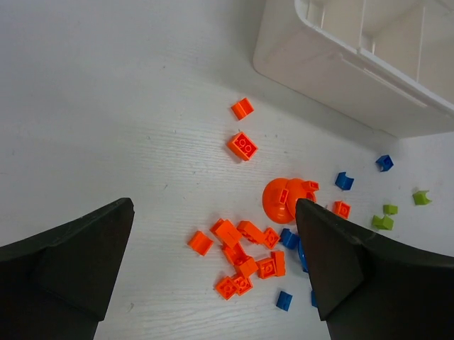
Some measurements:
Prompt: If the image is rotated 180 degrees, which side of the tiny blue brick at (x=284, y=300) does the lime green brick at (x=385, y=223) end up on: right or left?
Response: left

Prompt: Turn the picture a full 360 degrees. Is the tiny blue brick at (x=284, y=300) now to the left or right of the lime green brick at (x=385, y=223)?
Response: left

